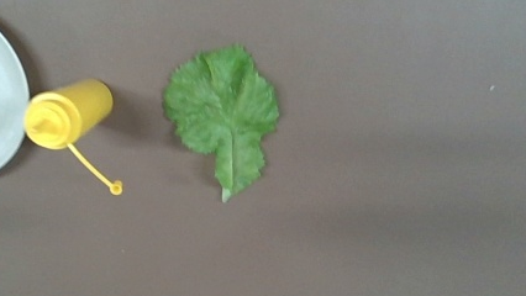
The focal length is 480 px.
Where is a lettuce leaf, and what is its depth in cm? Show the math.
Position in the image: (221, 112)
Opposite edges: (189, 61), (263, 165)
Span in the image = √((263 - 189)² + (165 - 61)²) = 128 px
Actual span ≈ 14.0 cm
Depth = focal length × actual span / span in the image = 480 × 14.0 / 128 = 52.5 cm
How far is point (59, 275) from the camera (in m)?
0.60
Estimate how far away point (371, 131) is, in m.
0.53
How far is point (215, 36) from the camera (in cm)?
50.3
